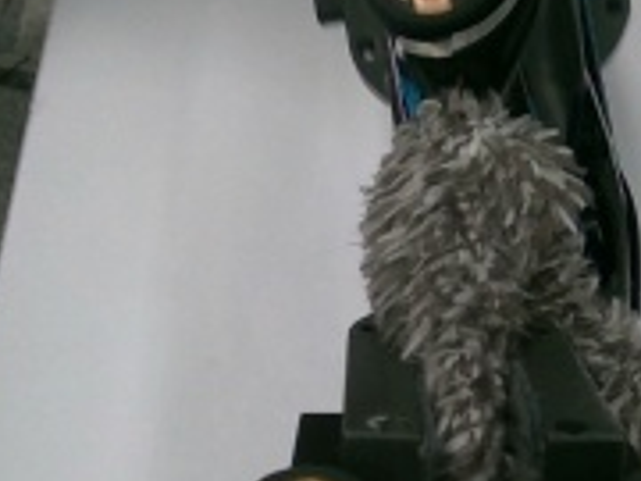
1. Check which of the spot at (179, 254) and the spot at (368, 365) is farther from the camera. Tell me briefly.
The spot at (179, 254) is the farther one.
2. How far is the spot at (446, 375) from where the picture was taken, in cm? A rough figure will do. Tell me briefly.
9 cm from the camera.
3. As seen in the photo, which lies farther from the camera: the spot at (539, 318) or the spot at (169, 115)? Tell me briefly.
The spot at (169, 115) is the farther one.
4. How much farther from the camera is the spot at (194, 322) than the spot at (486, 415), in cm? A rough figure will do. Tell me briefly.
Around 14 cm deeper.
5. How far into the scene is the grey fuzzy cloth at (471, 244), counting from the camera, in cm? A rough figure will do. Tell me briefly.
Looks like 10 cm.
6. Please determine how far apart the spot at (194, 322) and the spot at (486, 415) are. Answer in cm. A rough figure will do. Tell me briefly.
My estimate is 15 cm.
7. Checking: how far is the grey fuzzy cloth at (471, 244) from the spot at (446, 375), in cm? A rough figure will do. Tell me briefly.
Somewhere around 2 cm.
